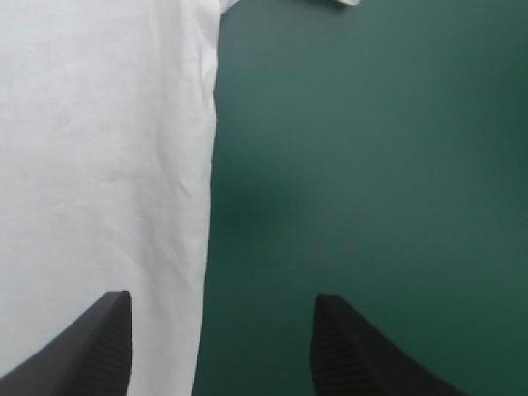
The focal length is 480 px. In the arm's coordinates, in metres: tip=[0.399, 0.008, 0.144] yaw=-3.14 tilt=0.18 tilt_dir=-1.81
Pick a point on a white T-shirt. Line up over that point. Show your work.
White T-shirt: pixel (62, 107)
Where the gripper would land: (213, 253)
Error right in the image ≈ -0.055 m
Error up in the image ≈ 0.054 m
Image right, in the arm's axes = (cos(yaw), sin(yaw)) = (cos(-3.14), sin(-3.14)) = (-1.000, -0.002)
Image up, in the arm's axes = (-sin(yaw), cos(yaw)) = (0.002, -1.000)
Move = error right * image right + error up * image up = -0.055 * (-1.000, -0.002) + 0.054 * (0.002, -1.000) = (0.055, -0.054) m
Goal = tip + move = (0.399, 0.008) + (0.055, -0.054) = (0.454, -0.046) m
Distance to move = sqrt(0.055^2 + (-0.054)^2) = 0.077 m
Lined up before moving (within 0.02 m)? 0.077 >= 0.02, so no
